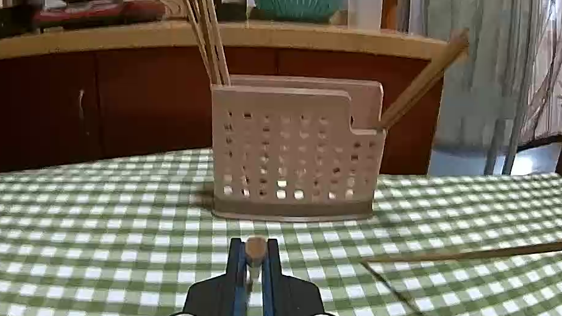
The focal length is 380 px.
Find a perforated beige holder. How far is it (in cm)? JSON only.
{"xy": [297, 146], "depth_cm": 37.4}
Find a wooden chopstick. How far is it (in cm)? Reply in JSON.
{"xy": [425, 80], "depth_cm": 32.7}
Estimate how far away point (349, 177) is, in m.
0.391
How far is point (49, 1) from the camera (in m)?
1.023
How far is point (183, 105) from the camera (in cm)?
74.0
